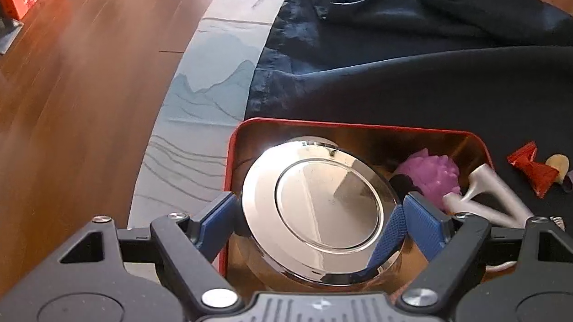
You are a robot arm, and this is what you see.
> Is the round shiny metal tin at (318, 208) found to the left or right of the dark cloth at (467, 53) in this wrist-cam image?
left
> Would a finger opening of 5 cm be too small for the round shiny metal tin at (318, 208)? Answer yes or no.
yes
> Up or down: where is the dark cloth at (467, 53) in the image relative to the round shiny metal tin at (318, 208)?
up
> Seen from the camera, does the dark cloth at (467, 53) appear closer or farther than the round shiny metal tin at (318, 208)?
farther
